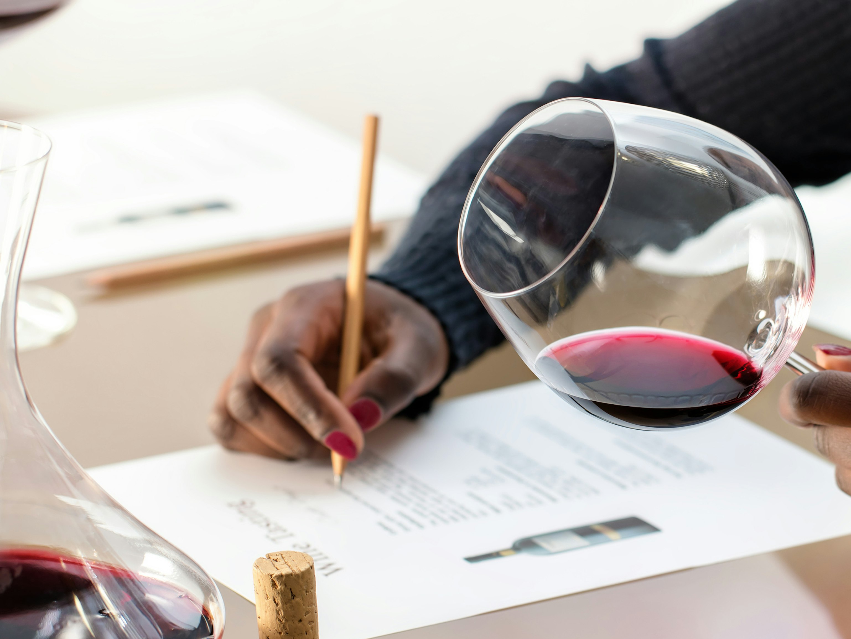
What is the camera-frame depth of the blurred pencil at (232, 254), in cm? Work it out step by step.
Edges: (86, 282), (349, 235)
Actual size parallel to the image plane ≈ 13.3 cm
Apparent size = √((349 − 86)² + (282 − 235)²) = 267 px
Focal length ≈ 2890 px
Distance = focal length × actual size / apparent size = 2890 × 13.3 / 267 = 144.0 cm
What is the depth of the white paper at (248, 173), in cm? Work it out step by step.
Edges: (27, 246), (426, 180)
Actual size parallel to the image plane ≈ 24.1 cm
Apparent size = √((426 − 27)² + (246 − 180)²) = 404 px
Distance = focal length × actual size / apparent size = 2890 × 24.1 / 404 = 172.4 cm
